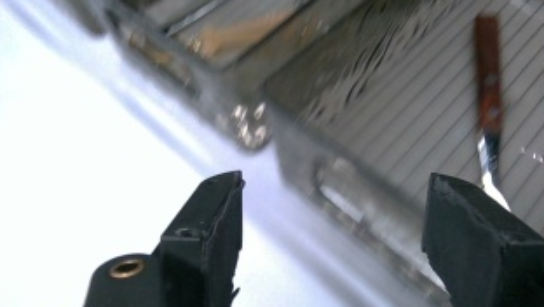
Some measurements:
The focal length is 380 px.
Tell me the distance from the viewpoint to point <166, 156>. -> 24.9 cm
Give the 3D distance separating point <60, 211> and point <339, 175>. -> 18.1 cm
I'm wondering how far point <218, 75> is from point <70, 236>. -> 13.7 cm
